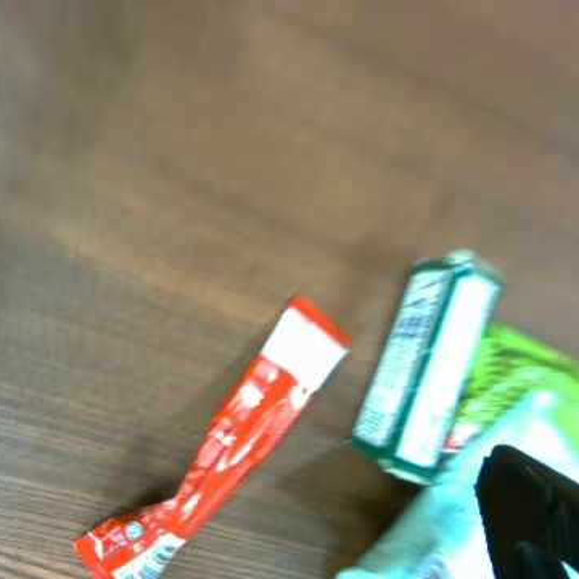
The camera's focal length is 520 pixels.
(1) To get to the red sachet, does the green box at (407, 412) need to travel up or down in the frame?
Options: down | up
Solution: down
(2) To reach the red sachet, which way would the green box at (407, 412) need to slide across the image, right or left?
Options: right | left
Solution: left
(3) In terms of width, is the green box at (407, 412) smaller than 7 cm?
Options: No | Yes
Solution: Yes
